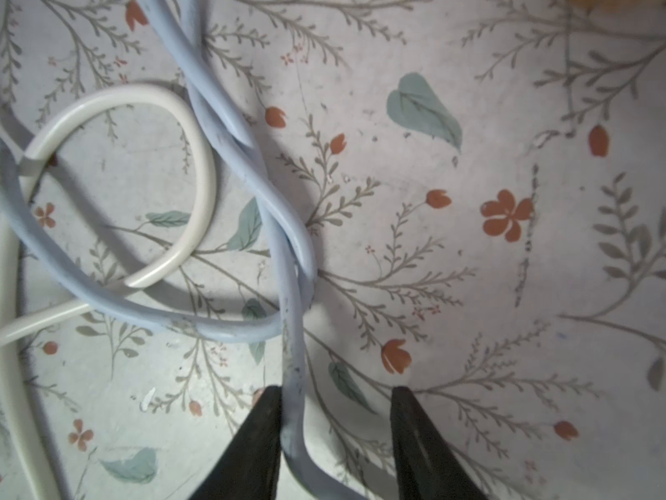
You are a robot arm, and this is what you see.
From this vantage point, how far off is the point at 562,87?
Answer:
About 95 mm.
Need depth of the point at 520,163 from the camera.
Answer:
Somewhere near 97 mm.
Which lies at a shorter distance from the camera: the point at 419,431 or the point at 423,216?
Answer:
The point at 419,431 is closer to the camera.
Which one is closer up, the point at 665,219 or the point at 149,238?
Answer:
The nearer one is the point at 665,219.
